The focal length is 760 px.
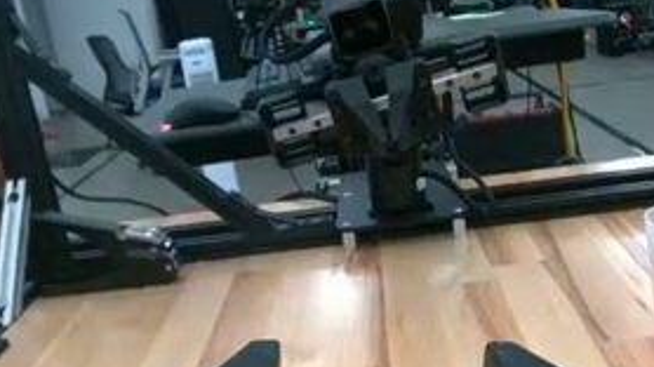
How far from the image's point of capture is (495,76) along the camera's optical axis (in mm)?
582

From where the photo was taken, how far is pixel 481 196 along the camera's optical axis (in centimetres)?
77.7

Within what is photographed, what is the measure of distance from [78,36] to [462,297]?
187.37 inches

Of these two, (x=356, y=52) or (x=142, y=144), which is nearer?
(x=356, y=52)

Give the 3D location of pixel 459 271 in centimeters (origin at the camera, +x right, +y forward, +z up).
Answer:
(11.3, 65.1, -7.6)

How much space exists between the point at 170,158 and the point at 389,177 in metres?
0.21

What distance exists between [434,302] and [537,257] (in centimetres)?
11.9

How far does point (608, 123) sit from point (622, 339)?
3.74 metres

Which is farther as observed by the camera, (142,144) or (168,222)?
(168,222)

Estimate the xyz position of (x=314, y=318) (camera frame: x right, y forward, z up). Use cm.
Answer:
(-1.0, 59.7, -10.7)

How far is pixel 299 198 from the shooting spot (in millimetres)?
866

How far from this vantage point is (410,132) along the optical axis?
560 millimetres

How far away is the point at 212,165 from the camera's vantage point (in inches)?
44.31

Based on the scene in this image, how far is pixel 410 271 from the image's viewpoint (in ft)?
2.19

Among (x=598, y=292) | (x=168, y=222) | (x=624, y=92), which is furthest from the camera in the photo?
(x=624, y=92)

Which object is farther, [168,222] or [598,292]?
[168,222]

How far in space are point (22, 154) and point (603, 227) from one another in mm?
548

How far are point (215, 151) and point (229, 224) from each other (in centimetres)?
34.8

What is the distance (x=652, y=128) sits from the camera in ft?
12.42

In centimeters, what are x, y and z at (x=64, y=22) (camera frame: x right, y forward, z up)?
(-166.5, 492.7, 101.6)

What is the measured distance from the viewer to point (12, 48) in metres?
0.71

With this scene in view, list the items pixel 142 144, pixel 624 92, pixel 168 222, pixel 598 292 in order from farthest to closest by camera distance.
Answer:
pixel 624 92 → pixel 168 222 → pixel 142 144 → pixel 598 292

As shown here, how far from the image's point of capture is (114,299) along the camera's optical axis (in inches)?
27.57
